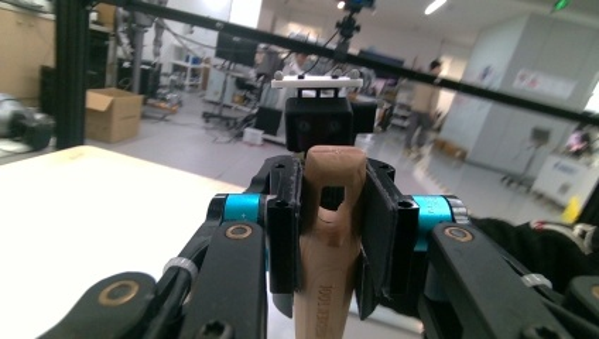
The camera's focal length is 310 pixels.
The spot at 103,164 and the spot at 433,31 differ in depth, and the closer of them is the spot at 103,164.
The front-to-back separation from the spot at 30,102 back to the spot at 229,52 is 3 ft.
Seen from the camera, the spot at 40,28 lies at a depth of 8 ft.
The distance from the spot at 30,102 to the spot at 40,28 is 2 ft.
As the crow flies, the spot at 229,52 to the spot at 433,31 is 11 ft.
